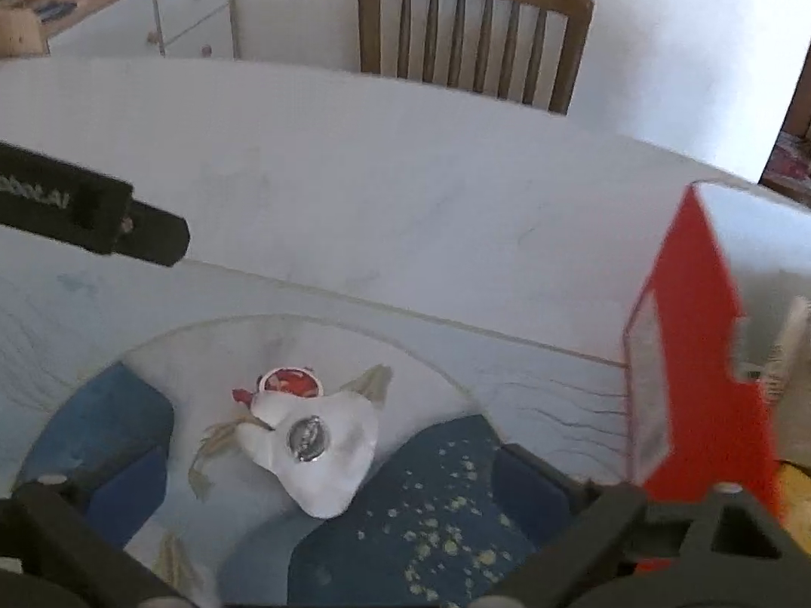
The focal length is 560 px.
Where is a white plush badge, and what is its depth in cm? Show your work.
Pixel: (321, 446)
Edges: (252, 402), (366, 473)
Size in pixels = sqrt((366 - 252)^2 + (473 - 402)^2) = 134 px
Actual size ≈ 5.7 cm
Depth = focal length * actual size / size in pixels = 560 * 5.7 / 134 = 23.8 cm
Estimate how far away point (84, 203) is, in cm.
14.8
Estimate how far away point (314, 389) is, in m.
0.269
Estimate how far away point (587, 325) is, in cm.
31.1
